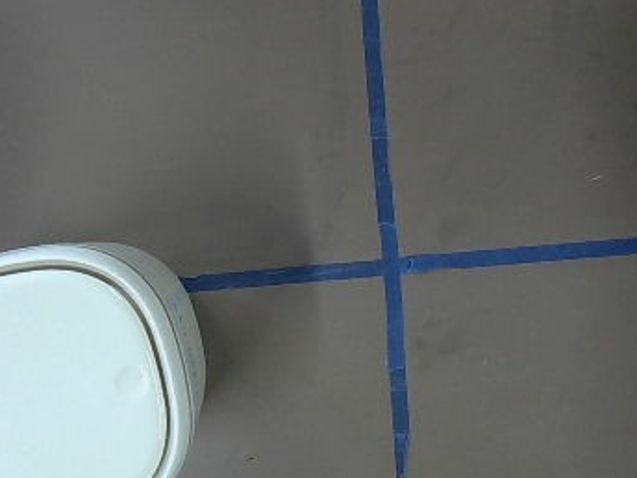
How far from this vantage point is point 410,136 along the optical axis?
0.498 metres

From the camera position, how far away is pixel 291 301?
50.1 centimetres

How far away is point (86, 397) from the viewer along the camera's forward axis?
0.366 meters

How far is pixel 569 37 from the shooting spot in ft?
1.629

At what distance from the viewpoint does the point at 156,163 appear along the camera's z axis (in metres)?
0.495

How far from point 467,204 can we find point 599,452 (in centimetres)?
16.8

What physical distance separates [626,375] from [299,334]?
19.5 centimetres

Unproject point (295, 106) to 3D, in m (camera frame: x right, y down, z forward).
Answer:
(-0.013, -0.076, 0.495)

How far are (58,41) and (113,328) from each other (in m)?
0.206

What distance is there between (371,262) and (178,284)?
11.3 cm

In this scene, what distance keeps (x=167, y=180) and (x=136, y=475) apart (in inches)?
7.35

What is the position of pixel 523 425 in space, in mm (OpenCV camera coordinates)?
(122, 111, 508)

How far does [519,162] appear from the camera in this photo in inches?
19.68

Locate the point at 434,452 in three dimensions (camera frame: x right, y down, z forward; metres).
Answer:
(0.069, 0.128, 0.508)

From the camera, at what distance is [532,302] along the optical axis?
50.4 centimetres

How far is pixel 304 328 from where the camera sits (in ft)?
1.648

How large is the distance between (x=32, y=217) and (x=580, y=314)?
32.5 cm

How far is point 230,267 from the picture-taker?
49.9 cm
